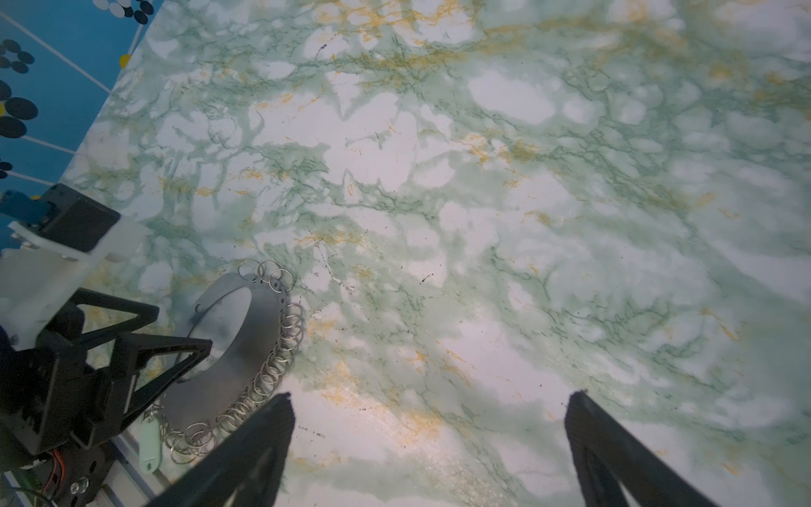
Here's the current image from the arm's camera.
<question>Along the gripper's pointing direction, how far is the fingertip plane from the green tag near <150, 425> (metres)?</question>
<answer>0.125 m</answer>
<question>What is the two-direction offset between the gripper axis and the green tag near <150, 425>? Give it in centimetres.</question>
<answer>left 28.5 cm, down 19.9 cm</answer>
